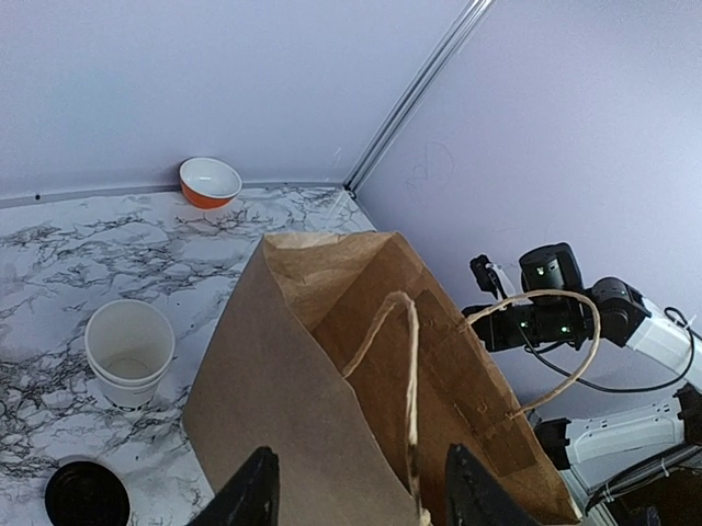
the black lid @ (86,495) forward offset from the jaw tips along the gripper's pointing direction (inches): 3.0
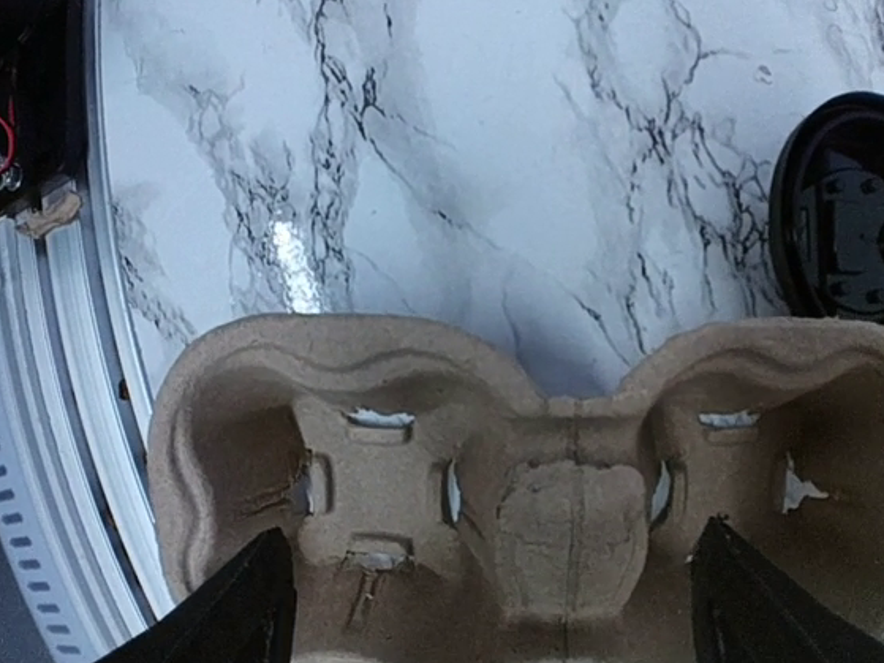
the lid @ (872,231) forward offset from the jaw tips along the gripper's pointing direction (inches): 3.2
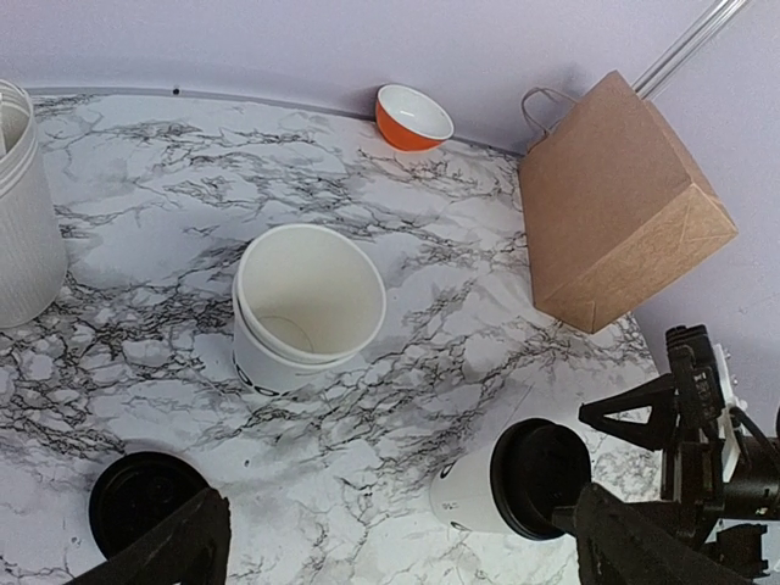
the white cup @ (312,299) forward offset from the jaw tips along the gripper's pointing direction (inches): 8.1
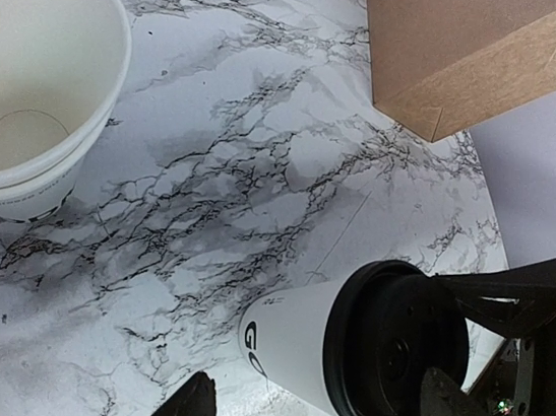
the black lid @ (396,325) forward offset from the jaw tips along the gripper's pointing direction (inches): 1.5
